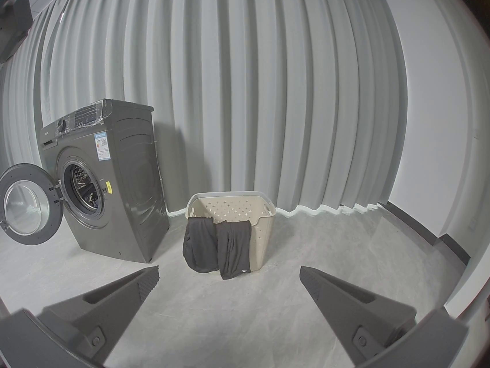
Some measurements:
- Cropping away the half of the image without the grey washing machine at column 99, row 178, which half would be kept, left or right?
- Left.
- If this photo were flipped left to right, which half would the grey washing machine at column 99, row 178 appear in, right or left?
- Right.
